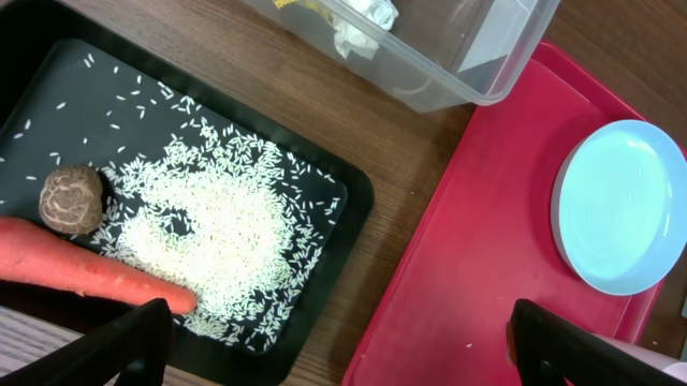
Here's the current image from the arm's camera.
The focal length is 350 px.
Would the black tray located at (234, 366) have to move leftward in the picture to reach its centre? -> No
Mirror this picture across its horizontal midline: is the black tray located at (234, 366) now left or right of centre? -> Left
If I tell the robot to shift its gripper rightward in the camera frame, will that help it reach the carrot? -> No
If the camera were level and pointing due north, would the carrot be toward the east or west? -> West
